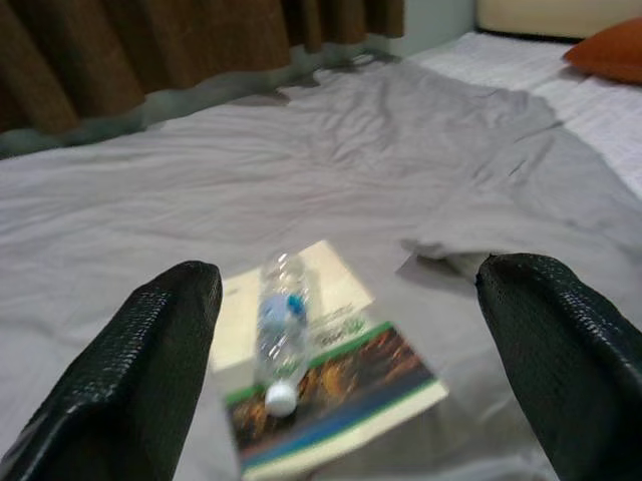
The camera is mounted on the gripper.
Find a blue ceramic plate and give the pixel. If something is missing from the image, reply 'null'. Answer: null
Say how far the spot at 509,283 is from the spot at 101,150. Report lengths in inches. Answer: 40.9 inches
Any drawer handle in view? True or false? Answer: false
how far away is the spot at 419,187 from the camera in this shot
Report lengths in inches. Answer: 27.1 inches
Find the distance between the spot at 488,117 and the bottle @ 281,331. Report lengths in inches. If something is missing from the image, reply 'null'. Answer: 26.7 inches
